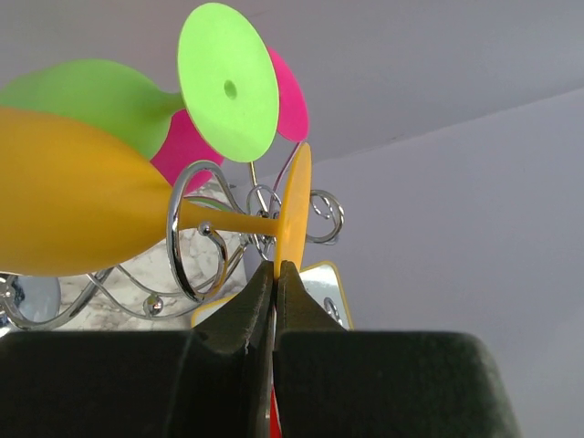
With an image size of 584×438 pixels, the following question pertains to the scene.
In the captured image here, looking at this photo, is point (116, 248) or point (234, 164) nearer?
point (116, 248)

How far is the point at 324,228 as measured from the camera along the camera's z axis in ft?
2.75

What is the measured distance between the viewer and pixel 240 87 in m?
0.17

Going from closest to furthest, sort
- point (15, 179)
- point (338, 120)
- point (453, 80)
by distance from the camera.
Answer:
point (15, 179) < point (453, 80) < point (338, 120)

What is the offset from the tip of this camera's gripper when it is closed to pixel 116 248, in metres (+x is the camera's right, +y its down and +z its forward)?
(-0.064, -0.009, -0.009)

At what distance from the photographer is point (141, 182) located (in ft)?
0.47

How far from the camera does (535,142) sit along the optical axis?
69.9 cm

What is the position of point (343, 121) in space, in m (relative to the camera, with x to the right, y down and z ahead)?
(0.086, -0.180, 0.632)

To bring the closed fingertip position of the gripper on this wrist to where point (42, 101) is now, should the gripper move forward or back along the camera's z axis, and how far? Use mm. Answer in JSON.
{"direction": "forward", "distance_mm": 36}

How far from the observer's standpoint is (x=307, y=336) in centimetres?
3.4

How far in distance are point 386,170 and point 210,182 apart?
0.39 metres

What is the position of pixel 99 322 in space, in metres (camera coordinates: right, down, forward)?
(-0.255, 0.129, 0.461)

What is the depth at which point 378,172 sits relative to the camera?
80.1 centimetres

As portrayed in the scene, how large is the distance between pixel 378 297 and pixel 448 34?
0.53 metres

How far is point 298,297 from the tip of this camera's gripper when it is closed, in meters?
0.05

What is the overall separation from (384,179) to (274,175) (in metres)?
0.27

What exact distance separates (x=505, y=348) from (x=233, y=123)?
750 mm

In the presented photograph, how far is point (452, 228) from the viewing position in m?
0.74

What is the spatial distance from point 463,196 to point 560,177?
0.18 metres

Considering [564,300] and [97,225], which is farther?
[564,300]

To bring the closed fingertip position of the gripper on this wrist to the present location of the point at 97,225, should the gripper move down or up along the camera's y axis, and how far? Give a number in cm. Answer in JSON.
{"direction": "up", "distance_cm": 1.8}

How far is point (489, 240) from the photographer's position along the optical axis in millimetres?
717

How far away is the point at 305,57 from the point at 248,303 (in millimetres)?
385

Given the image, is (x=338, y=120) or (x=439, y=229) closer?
(x=338, y=120)

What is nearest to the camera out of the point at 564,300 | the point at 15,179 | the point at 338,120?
the point at 15,179

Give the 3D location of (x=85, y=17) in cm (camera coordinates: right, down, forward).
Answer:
(-17.7, -17.3, 29.8)

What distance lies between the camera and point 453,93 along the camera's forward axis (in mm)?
596
